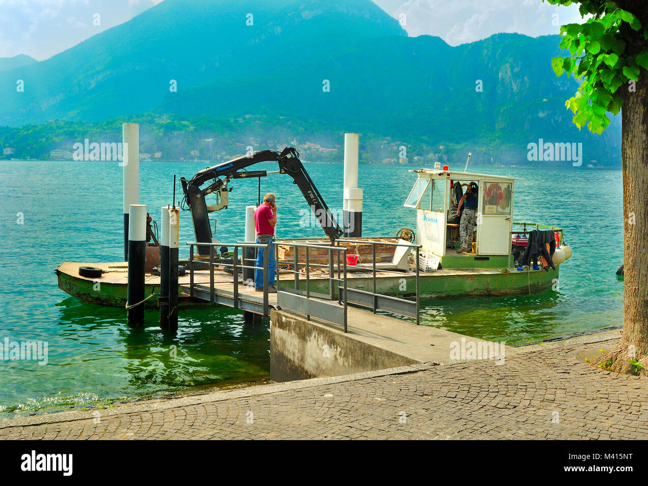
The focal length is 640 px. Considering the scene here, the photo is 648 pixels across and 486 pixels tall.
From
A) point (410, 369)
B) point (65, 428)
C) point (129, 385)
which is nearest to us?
point (65, 428)

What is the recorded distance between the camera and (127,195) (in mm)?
20168

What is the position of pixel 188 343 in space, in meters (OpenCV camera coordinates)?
(-2.96, 2.19, 13.94)

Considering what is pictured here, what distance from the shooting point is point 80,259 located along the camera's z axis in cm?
3224

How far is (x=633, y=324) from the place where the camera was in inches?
308

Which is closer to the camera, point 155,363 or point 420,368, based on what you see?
point 420,368

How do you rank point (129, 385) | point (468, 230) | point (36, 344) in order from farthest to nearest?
1. point (468, 230)
2. point (36, 344)
3. point (129, 385)

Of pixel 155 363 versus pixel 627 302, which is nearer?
pixel 627 302

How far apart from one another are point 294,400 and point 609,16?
18.1 feet

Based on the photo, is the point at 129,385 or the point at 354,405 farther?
the point at 129,385

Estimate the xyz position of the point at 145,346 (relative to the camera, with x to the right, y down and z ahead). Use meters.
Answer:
(-3.84, 2.22, 13.70)

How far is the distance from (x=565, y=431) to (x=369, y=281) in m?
10.9

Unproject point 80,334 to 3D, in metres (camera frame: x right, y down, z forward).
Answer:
(-5.75, 2.16, 15.07)

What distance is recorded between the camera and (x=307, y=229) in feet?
148

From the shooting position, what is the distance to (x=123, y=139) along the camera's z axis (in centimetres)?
2073

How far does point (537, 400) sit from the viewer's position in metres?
6.53

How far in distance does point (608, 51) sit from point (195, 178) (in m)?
12.0

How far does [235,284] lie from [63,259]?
22.0 m

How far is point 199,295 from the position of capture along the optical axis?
14.1 m

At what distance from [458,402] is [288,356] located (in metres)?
4.08

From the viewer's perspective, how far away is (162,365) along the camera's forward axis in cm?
1231

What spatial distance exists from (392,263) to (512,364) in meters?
9.39

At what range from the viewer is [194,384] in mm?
11088
